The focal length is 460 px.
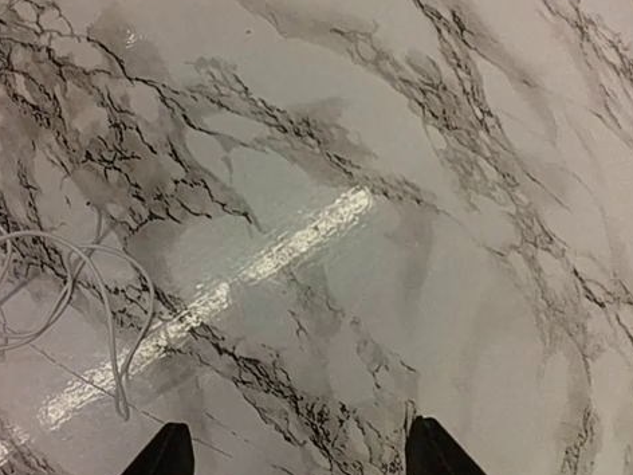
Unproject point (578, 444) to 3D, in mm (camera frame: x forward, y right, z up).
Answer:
(200, 138, -110)

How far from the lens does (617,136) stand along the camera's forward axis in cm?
22.9

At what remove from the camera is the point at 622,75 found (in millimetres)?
237

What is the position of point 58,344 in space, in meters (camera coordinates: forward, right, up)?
(0.173, -0.109, -0.047)

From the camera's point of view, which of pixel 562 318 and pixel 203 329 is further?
pixel 562 318

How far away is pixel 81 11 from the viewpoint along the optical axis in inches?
7.60

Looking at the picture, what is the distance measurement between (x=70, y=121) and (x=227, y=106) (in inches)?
2.90

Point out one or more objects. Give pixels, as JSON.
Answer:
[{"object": "pale wire", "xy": [28, 297]}]

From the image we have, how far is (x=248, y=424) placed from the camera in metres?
0.18

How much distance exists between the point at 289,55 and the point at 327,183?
6.4 centimetres

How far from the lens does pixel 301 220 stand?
0.640 feet

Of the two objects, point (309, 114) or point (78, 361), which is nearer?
point (78, 361)

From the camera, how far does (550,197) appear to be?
21.5 cm

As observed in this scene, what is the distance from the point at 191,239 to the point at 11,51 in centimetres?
13.8

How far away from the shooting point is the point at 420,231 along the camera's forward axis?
20.2cm

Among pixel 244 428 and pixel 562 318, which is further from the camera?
pixel 562 318

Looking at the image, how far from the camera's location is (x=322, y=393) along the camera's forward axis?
0.19 m

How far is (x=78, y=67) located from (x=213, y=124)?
0.07 metres
